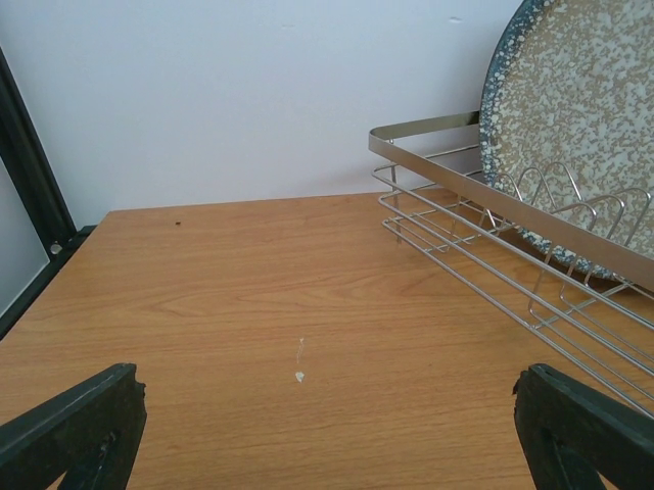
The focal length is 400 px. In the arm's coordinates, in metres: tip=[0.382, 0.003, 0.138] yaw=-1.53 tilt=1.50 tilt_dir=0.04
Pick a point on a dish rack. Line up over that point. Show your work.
Dish rack: pixel (603, 322)
Spot straight below the gripper: below the picture
Offset right in the picture ≈ 0.201 m
Offset up in the picture ≈ 0.165 m
Picture right, in the arm's axes = (cos(yaw), sin(yaw)) = (cos(-1.53), sin(-1.53)) = (0.041, -0.999)
Picture up, in the arm's axes = (-sin(yaw), cos(yaw)) = (0.999, 0.041)
Move = offset right × picture right + offset up × picture up = 0.201 × (0.041, -0.999) + 0.165 × (0.999, 0.041) = (0.173, -0.194) m
Target = tip + move = (0.382, 0.003) + (0.173, -0.194) = (0.555, -0.191) m
Length of the move = √(0.173² + (-0.194)²) = 0.260 m
Lined up before moving (within 0.02 m)? 0.260 ≥ 0.02, so no
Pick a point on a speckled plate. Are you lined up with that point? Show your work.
Speckled plate: pixel (568, 97)
Spot straight below the gripper: below the picture
Offset right in the picture ≈ 0.206 m
Offset up in the picture ≈ 0.292 m
Picture right, in the arm's axes = (cos(yaw), sin(yaw)) = (cos(-1.53), sin(-1.53)) = (0.041, -0.999)
Picture up, in the arm's axes = (-sin(yaw), cos(yaw)) = (0.999, 0.041)
Move = offset right × picture right + offset up × picture up = 0.206 × (0.041, -0.999) + 0.292 × (0.999, 0.041) = (0.300, -0.194) m
Target = tip + move = (0.382, 0.003) + (0.300, -0.194) = (0.682, -0.191) m
Length of the move = √(0.300² + (-0.194)²) = 0.357 m
Lined up (within 0.02 m)? 0.357 ≥ 0.02, so no
